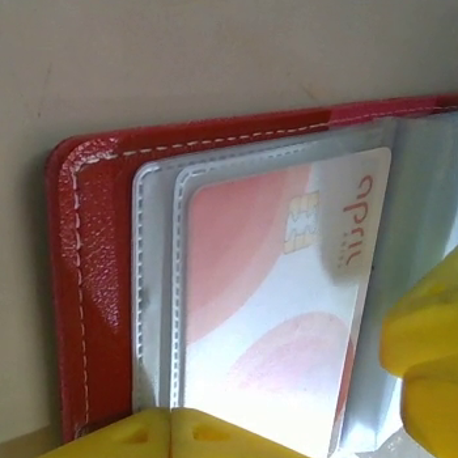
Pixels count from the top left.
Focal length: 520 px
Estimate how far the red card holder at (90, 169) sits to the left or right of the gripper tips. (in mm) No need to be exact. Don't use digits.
eleven millimetres to the left

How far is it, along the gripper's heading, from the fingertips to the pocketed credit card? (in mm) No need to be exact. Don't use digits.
nineteen millimetres

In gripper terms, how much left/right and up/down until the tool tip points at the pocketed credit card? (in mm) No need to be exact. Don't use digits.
twenty millimetres to the right, thirty millimetres up

